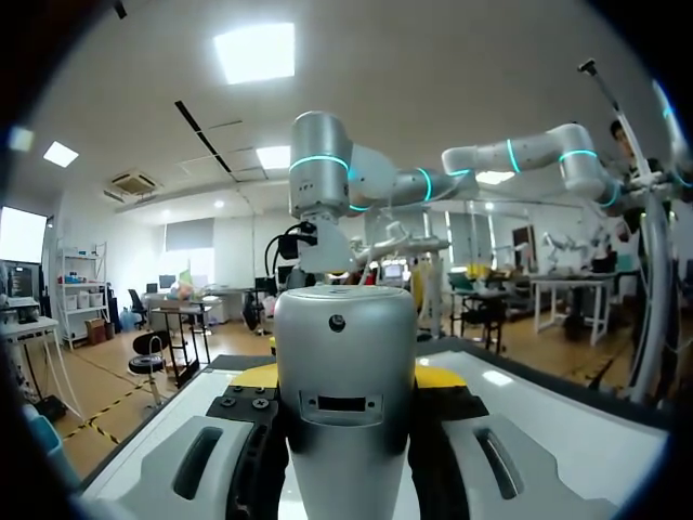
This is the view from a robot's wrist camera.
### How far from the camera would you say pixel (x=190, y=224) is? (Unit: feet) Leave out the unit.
13.0

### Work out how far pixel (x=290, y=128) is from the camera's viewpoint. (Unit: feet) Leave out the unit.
7.3

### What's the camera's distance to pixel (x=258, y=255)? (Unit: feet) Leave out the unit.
14.3

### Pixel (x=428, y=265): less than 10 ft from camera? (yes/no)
yes

